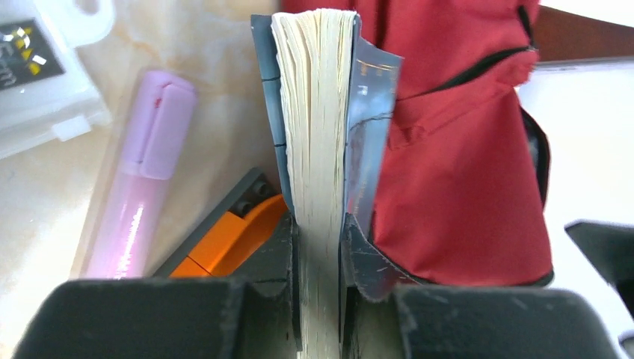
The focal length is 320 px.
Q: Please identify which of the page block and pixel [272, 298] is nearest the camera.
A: pixel [272, 298]
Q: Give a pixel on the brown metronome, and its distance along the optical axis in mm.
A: Not visible
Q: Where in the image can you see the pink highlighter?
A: [138, 186]
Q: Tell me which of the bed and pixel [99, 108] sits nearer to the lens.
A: Not found
